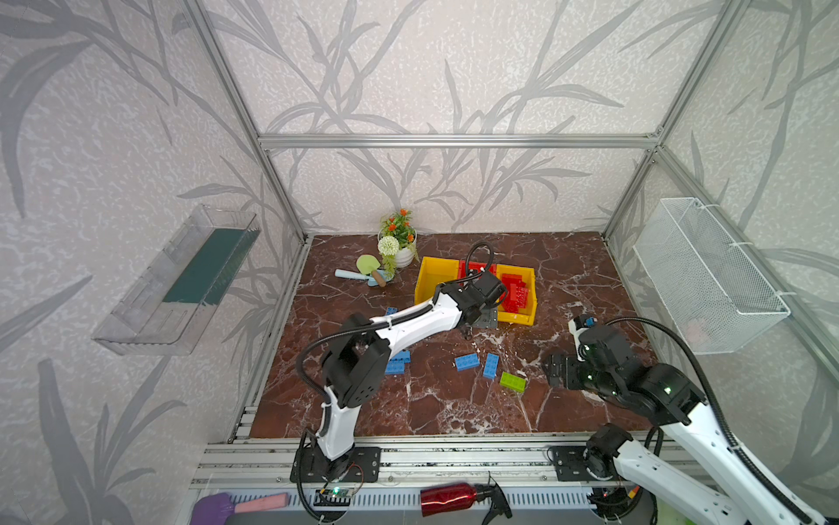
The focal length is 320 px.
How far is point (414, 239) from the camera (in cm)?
106.6
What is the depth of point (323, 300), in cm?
105.3
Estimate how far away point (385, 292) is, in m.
1.067
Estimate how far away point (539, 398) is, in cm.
85.0
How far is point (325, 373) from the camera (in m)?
0.522
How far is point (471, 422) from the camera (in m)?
0.812
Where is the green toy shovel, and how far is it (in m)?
(366, 264), 1.136 m
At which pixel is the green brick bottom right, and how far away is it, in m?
(509, 379), 0.866 m
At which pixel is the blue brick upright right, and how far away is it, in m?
(489, 371), 0.881 m
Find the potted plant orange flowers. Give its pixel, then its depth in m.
(397, 241), 1.011 m
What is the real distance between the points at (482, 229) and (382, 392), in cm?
69.8
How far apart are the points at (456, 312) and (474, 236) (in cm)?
66.1
